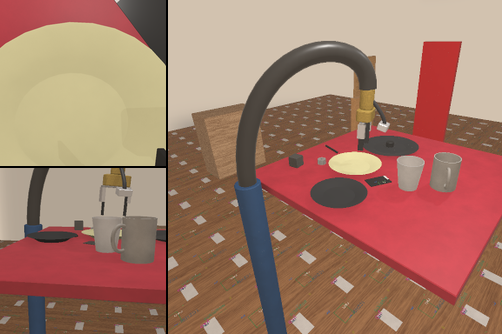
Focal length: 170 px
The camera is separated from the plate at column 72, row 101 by 170 mm.
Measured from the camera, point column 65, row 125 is 177 mm away.
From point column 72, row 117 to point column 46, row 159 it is 60 mm.
